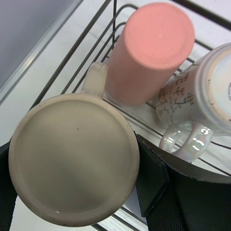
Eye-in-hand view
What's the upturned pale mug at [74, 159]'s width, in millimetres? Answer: 72 millimetres
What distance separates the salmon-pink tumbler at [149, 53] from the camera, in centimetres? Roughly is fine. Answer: 16 centimetres
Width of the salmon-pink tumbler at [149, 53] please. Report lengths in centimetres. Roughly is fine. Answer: 6 centimetres
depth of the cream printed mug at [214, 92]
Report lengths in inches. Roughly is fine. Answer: 6 inches
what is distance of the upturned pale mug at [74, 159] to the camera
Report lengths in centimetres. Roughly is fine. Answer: 10 centimetres
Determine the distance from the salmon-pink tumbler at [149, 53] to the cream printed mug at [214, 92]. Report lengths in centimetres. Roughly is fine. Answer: 7 centimetres
